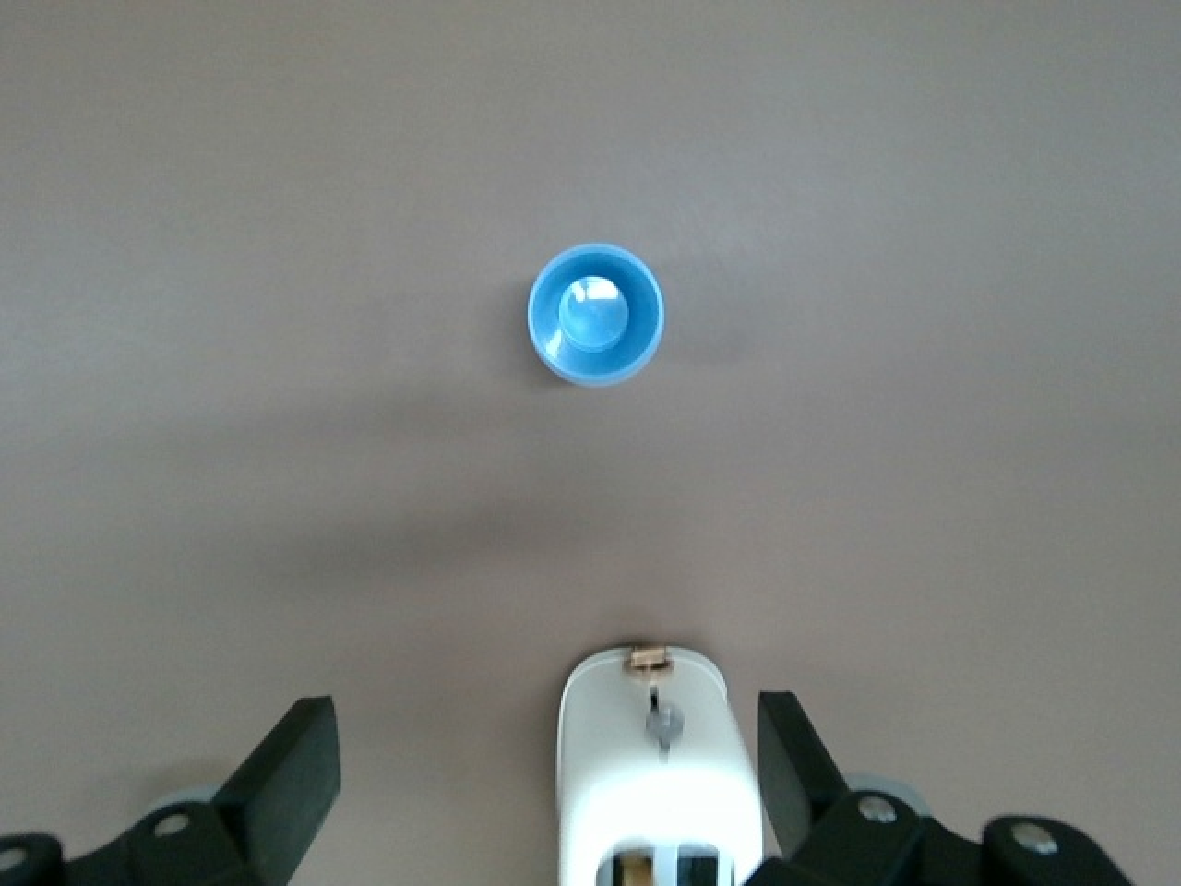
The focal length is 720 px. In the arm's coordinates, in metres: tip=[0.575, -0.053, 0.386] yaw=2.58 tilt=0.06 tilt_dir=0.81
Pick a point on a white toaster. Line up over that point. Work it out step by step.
White toaster: pixel (657, 783)
Where the gripper would land: (581, 435)
Error right in the picture ≈ 0.046 m
Error up in the picture ≈ -0.194 m
Picture right, in the arm's axes = (cos(yaw), sin(yaw)) = (cos(2.58), sin(2.58)) = (-0.846, 0.533)
Picture up, in the arm's axes = (-sin(yaw), cos(yaw)) = (-0.533, -0.846)
Move = error right · picture right + error up · picture up = 0.046 · (-0.846, 0.533) + (-0.194) · (-0.533, -0.846) = (0.064, 0.189) m
Goal = tip + move = (0.575, -0.053) + (0.064, 0.189) = (0.639, 0.136) m
Length of the move = √(0.064² + 0.189²) = 0.200 m
Lined up already (within 0.02 m)? 0.200 ≥ 0.02, so no
